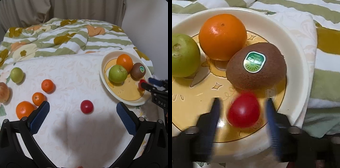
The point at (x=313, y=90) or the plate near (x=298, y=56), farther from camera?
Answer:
point at (x=313, y=90)
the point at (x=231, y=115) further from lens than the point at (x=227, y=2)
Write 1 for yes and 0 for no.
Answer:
0
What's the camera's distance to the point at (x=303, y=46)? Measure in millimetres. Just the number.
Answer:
191
